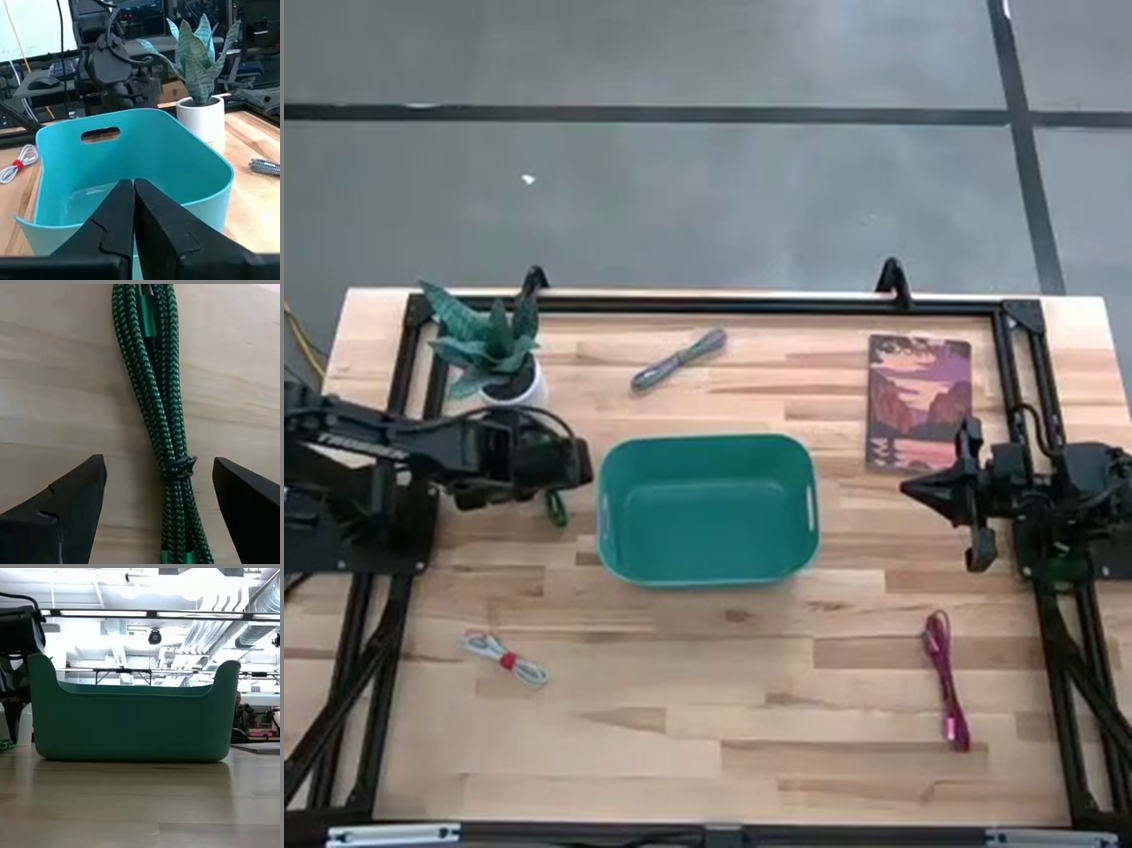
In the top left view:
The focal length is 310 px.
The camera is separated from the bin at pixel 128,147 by 18.5 inches.
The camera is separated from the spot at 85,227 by 2.7 inches.
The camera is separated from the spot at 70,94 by 42.5 inches.
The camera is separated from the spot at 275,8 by 88.9 inches.
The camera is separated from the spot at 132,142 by 18.4 inches.
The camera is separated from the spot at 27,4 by 108.2 inches.
